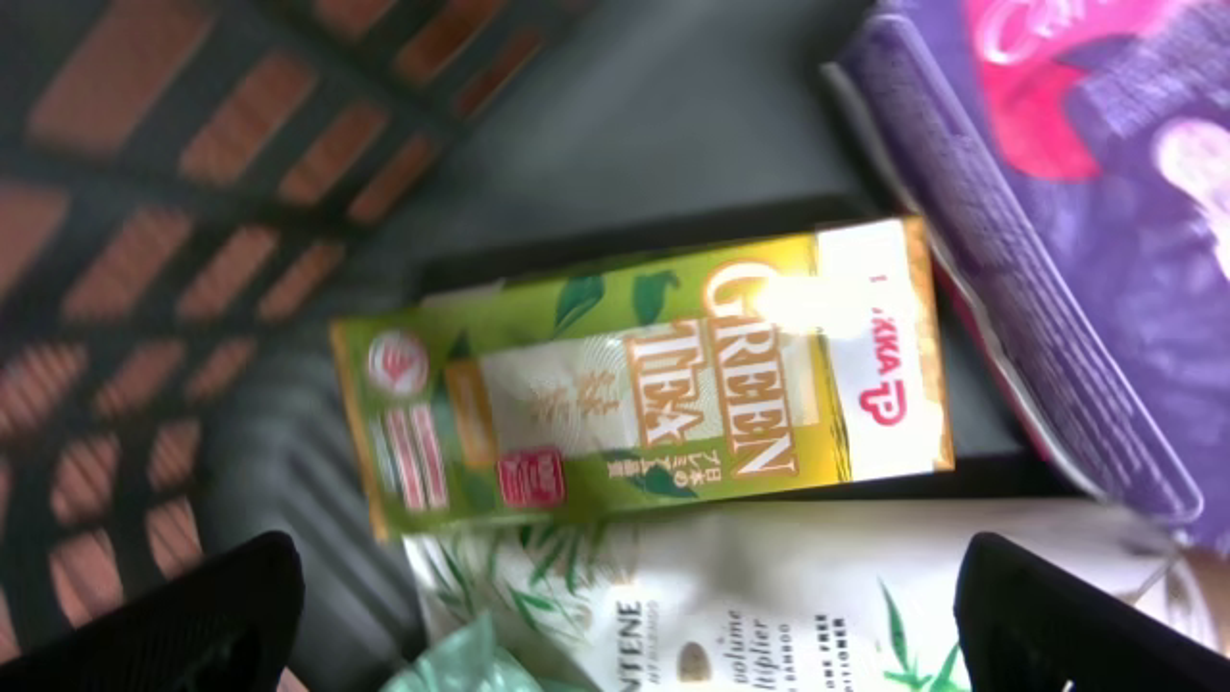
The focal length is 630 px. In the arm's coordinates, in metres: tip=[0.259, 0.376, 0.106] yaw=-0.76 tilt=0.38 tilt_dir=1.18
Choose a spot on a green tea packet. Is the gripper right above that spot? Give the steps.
Green tea packet: pixel (715, 373)
Spot straight below the gripper: (641, 482)
Error right in the image ≈ 0.015 m
Error up in the image ≈ 0.025 m
Image right, in the arm's axes = (cos(yaw), sin(yaw)) = (cos(-0.76), sin(-0.76)) = (0.725, -0.689)
Image up, in the arm's axes = (-sin(yaw), cos(yaw)) = (0.689, 0.725)
Move = error right * image right + error up * image up = 0.015 * (0.725, -0.689) + 0.025 * (0.689, 0.725) = (0.028, 0.008) m
New position = tip + move = (0.259, 0.376) + (0.028, 0.008) = (0.287, 0.384) m
Distance to move = sqrt(0.028^2 + 0.008^2) = 0.029 m
Lined up (within 0.02 m)? 0.029 >= 0.02, so no
